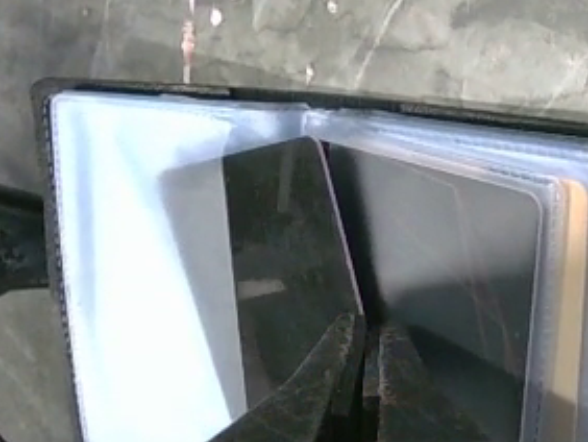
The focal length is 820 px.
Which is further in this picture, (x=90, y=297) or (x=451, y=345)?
(x=90, y=297)

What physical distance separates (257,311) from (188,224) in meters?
0.025

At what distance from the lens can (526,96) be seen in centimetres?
13.2

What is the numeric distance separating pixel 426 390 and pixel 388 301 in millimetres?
49

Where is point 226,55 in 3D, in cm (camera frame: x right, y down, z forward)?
(-1.4, -3.6, 18.5)

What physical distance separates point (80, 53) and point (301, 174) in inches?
3.92

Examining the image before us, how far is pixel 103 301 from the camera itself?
0.207 metres

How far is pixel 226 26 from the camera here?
183 mm

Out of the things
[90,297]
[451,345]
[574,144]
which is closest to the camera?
[574,144]

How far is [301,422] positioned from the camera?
95 millimetres

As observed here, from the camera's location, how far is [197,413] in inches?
7.78

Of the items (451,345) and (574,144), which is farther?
(451,345)

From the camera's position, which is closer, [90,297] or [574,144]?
[574,144]

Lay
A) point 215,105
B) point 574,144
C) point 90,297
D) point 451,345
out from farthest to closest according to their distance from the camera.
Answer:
1. point 90,297
2. point 215,105
3. point 451,345
4. point 574,144

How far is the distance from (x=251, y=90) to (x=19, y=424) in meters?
0.203

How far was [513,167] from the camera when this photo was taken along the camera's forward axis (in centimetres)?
12.7

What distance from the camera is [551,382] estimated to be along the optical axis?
0.429 ft

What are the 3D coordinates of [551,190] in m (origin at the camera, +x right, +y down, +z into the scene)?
(0.040, -0.005, 0.123)

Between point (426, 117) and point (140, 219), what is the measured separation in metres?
0.077

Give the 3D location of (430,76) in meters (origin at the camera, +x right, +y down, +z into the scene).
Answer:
(0.025, -0.026, 0.145)

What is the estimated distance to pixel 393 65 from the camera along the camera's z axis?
15.1 cm

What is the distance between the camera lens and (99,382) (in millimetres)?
214

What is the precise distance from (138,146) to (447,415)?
0.365 ft
